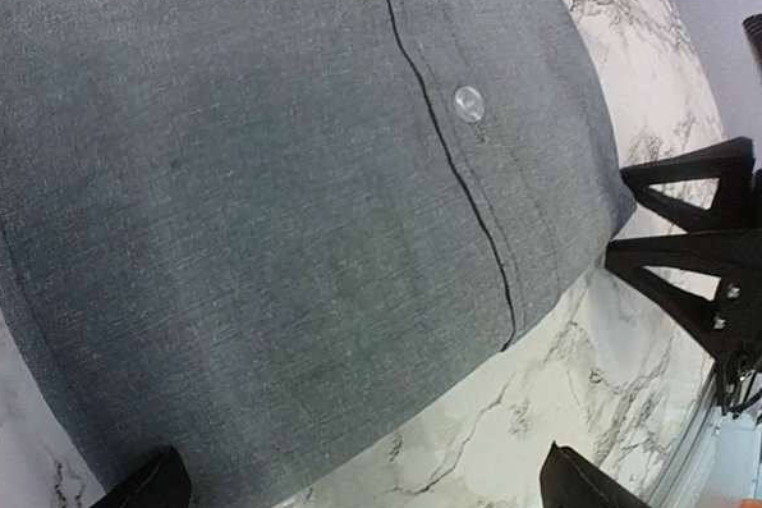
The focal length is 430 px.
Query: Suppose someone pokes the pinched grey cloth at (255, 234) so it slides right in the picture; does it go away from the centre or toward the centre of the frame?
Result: toward the centre
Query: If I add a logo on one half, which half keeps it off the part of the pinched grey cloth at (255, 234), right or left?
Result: right
